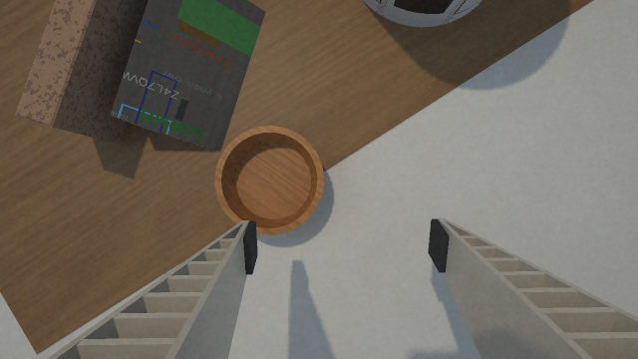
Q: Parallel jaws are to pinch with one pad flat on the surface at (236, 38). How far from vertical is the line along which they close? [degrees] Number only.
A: 39
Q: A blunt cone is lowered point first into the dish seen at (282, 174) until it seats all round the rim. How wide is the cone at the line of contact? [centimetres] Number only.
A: 4.4
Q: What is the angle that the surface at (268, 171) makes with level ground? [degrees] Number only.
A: 0
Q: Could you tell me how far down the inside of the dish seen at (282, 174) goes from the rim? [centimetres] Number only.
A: 1.6
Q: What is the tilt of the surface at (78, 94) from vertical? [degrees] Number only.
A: 0
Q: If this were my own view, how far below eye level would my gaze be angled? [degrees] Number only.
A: 87
